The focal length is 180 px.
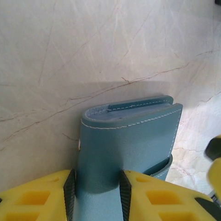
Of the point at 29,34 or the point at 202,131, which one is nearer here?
the point at 29,34

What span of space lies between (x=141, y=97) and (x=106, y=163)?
0.05m

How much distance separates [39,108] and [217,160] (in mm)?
93

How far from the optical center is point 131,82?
10.3 centimetres

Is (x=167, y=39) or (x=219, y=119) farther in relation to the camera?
(x=219, y=119)

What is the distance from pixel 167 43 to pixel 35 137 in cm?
9.2

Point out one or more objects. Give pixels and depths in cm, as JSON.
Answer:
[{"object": "holder", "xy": [131, 133], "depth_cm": 8.7}]

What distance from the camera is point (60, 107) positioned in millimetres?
78

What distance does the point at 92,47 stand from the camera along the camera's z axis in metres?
0.08

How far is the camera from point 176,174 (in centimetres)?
20.8

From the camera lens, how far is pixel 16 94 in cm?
6.4

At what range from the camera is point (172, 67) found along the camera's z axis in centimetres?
12.5

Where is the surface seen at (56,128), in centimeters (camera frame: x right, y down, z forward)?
(-2.4, 0.8, 8.0)

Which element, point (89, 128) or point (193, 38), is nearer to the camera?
point (89, 128)

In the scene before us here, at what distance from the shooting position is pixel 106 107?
0.09 m

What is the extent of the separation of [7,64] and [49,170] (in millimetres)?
53

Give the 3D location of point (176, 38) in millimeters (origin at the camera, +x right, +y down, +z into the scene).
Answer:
(41, -45, 116)

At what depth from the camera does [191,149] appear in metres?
0.21
